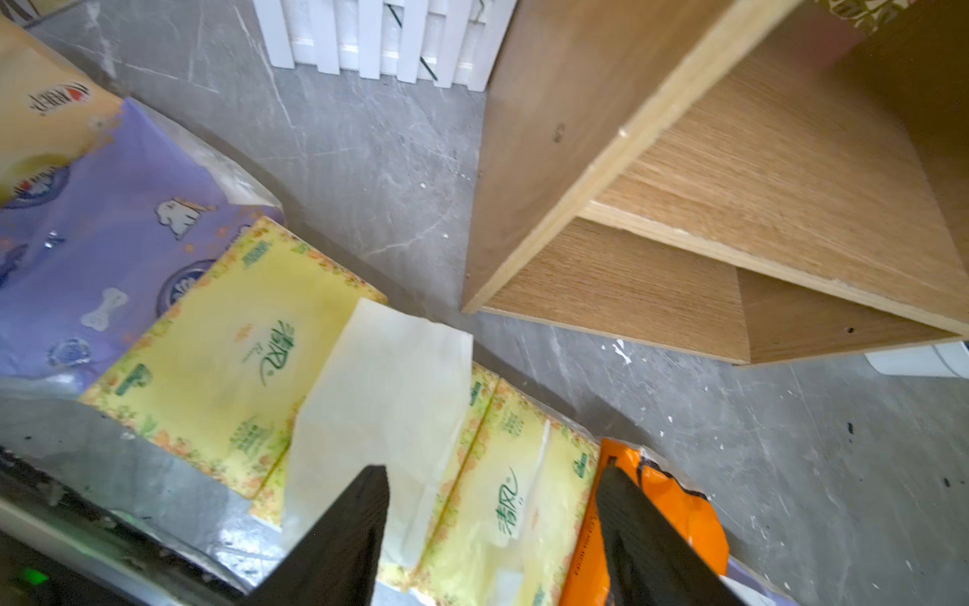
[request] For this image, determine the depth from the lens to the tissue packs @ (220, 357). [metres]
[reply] Relative to the camera, the tissue packs @ (220, 357) sit at a depth of 0.177 m.
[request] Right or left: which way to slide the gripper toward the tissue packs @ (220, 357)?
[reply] Horizontally, the tissue packs @ (220, 357) are offset from the gripper to the left.
